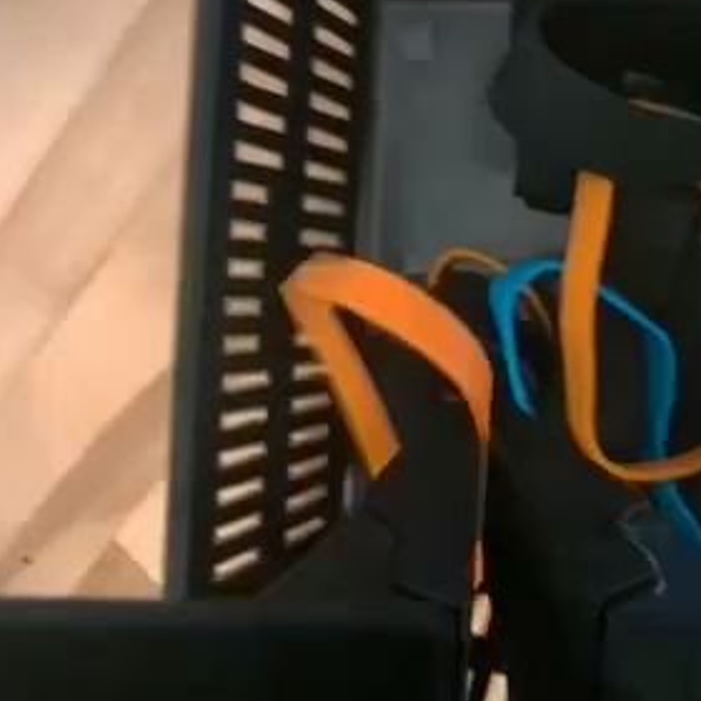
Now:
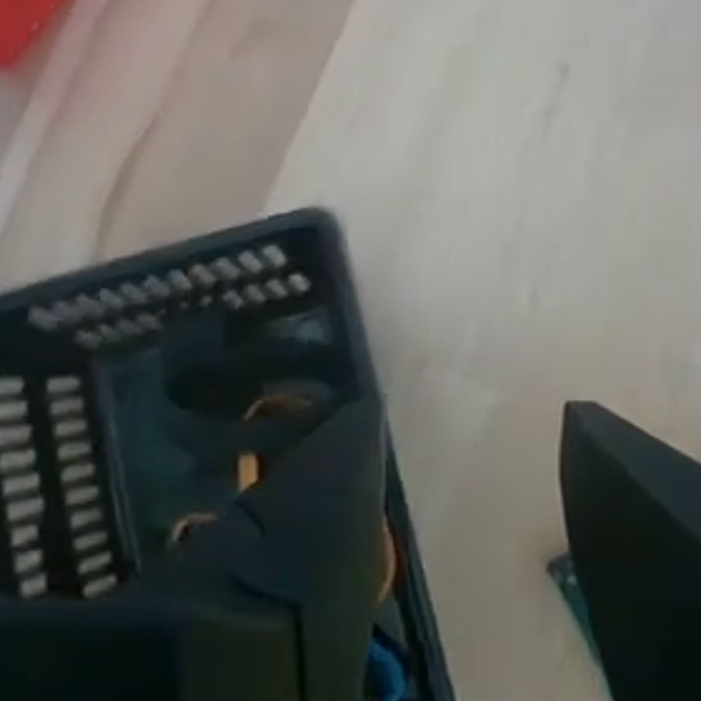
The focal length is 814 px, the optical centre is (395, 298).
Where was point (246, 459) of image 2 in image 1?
[592, 193]
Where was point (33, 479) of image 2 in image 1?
[277, 122]
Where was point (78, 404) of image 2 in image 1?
[347, 49]
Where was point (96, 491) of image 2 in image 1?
[339, 176]
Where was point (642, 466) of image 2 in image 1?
on the gripper
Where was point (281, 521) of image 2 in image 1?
on the gripper
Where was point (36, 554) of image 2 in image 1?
[257, 226]
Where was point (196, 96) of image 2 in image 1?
out of view
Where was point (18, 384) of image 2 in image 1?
out of view
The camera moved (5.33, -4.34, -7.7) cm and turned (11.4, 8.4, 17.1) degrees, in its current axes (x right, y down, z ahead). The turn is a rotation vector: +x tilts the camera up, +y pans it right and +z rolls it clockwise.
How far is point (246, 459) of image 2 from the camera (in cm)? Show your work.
Same point in image 1: (592, 193)
Lens distortion: small
Without the rotation = (592, 193) rotated by (-11.4, -8.4, -17.1) degrees = (455, 320)
Parallax in x = 455 − 246 = 209 px
Pixels from centre = 455 − 395 = 60 px
Depth = (focal length × move right − pixels from centre × move ahead) / parallax = (814 × 5.33 − 60 × (-7.7)) / 209 = (4338.62 − (-462)) / 209 = 4800.62 / 209 = 23.0 cm
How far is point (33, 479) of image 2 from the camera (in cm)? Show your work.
Same point in image 1: (277, 122)
Lens distortion: small
Without the rotation = (277, 122) rotated by (-11.4, -8.4, -17.1) degrees = (132, 342)
Parallax in y = 342 − 479 = -137 px
Pixels from centre = 342 − 298 = 44 px
Depth = (focal length × move down − pixels from centre × move ahead) / parallax = (814 × (-4.34) − 44 × (-7.7)) / (-137) = (-3532.76 − (-338.8)) / (-137) = -3193.96 / (-137) = 23.3 cm
